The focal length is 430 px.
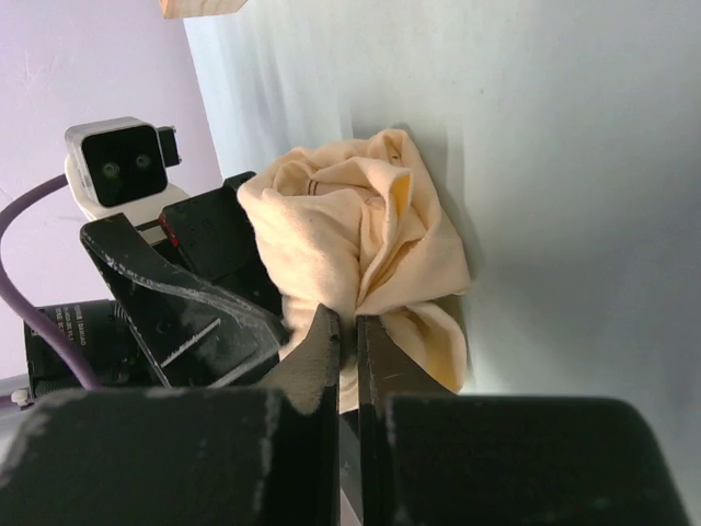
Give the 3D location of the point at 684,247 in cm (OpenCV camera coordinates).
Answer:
(6.1, -0.4, 7.8)

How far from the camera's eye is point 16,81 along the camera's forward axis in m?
0.542

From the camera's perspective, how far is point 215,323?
0.608ft

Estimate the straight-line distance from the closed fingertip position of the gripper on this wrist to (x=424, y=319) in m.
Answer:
0.025

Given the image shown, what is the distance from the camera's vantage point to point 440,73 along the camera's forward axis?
128 mm

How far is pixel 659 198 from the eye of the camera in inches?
3.15

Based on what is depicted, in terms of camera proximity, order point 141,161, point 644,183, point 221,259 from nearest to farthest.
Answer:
1. point 644,183
2. point 221,259
3. point 141,161

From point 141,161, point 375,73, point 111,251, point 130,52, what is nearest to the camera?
point 375,73

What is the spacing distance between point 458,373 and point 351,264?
5.5 cm

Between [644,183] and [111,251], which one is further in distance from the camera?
[111,251]

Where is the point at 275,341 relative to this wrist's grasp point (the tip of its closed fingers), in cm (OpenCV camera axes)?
(-2.8, 1.1, 0.8)

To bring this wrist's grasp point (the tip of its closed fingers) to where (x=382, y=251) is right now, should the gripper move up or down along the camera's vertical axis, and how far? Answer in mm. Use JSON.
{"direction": "up", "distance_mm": 21}

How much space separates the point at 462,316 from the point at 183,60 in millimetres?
621

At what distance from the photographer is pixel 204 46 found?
495 mm

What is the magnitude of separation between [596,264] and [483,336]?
57 millimetres

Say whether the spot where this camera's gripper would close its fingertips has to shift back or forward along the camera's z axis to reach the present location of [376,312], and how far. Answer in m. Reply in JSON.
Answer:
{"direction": "back", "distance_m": 0.020}

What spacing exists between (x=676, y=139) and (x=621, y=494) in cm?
7.0

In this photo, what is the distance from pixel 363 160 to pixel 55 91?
615 mm

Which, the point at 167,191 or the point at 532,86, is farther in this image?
the point at 167,191

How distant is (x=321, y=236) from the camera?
132mm

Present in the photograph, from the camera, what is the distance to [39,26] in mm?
534

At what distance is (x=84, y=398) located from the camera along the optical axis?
0.035 m

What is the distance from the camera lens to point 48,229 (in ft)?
1.995

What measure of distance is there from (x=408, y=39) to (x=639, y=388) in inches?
4.68

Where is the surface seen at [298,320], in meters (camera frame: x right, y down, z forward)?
(-0.020, 0.019, 0.150)

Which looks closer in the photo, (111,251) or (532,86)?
(532,86)

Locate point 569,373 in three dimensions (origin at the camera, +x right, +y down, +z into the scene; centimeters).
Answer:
(5.7, 2.9, 11.4)
